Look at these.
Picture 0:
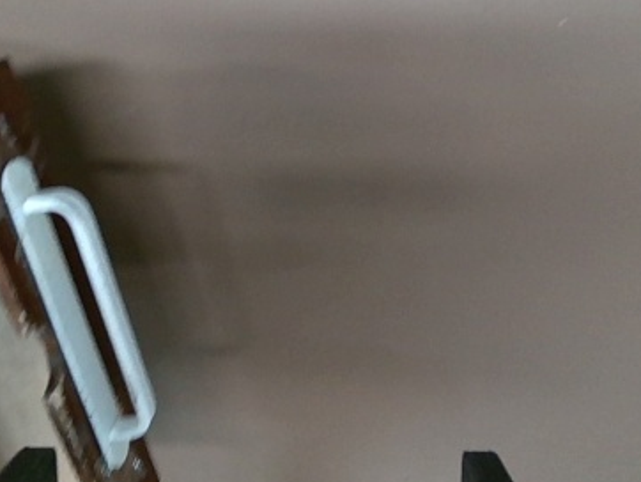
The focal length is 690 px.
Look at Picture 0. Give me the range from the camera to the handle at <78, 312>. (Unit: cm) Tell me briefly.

About 41.8 centimetres.

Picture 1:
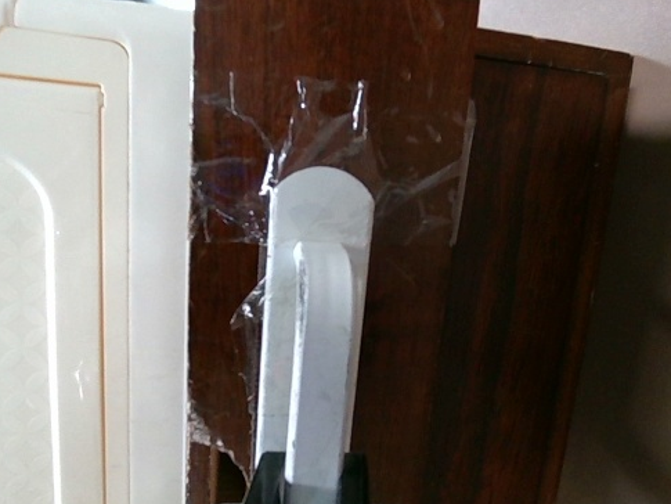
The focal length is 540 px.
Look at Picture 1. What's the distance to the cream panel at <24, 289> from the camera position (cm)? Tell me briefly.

24.8 centimetres.

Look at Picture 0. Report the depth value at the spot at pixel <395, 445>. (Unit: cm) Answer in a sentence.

The depth is 63.7 centimetres.

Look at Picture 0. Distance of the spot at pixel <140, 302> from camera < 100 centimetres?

Yes

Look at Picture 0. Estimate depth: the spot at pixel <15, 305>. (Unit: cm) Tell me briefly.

36.9 centimetres or so.

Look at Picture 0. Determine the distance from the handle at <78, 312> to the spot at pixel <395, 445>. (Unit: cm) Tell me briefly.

Just about 33.9 centimetres.

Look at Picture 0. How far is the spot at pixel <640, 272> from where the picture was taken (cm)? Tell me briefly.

Maybe 53.4 centimetres.

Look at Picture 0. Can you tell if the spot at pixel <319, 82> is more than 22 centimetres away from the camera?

Yes

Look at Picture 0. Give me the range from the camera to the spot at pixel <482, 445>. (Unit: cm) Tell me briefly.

Looks like 62.7 centimetres.

